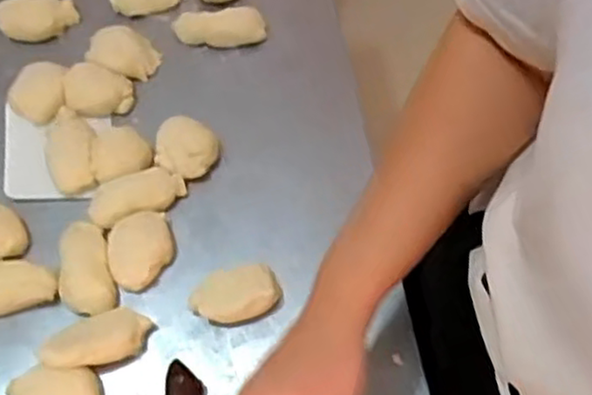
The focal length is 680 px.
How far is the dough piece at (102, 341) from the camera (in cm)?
55.0
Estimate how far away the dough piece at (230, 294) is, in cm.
58.3
